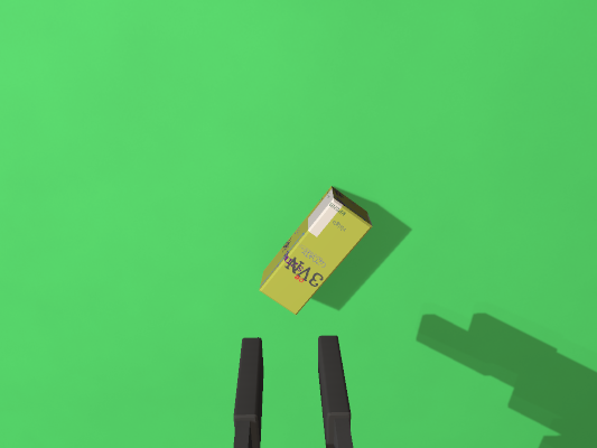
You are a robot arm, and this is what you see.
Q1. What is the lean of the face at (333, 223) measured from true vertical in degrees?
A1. 90 deg

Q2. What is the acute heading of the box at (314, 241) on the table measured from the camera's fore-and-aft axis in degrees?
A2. 32 deg

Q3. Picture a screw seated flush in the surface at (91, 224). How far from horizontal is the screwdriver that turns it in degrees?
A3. 90 deg

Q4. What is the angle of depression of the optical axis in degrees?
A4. 69 deg

